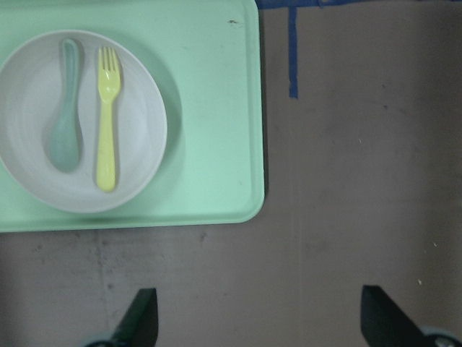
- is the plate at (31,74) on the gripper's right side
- no
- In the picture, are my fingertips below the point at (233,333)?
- No.
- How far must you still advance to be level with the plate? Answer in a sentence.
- Along where the gripper points, the separation between its tips and the plate is 23.1 cm.
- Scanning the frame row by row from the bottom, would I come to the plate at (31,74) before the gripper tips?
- No.
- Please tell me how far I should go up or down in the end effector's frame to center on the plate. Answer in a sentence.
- To bring the jaws onto the plate vertically in the wrist view, the gripper should travel 14.8 cm up.
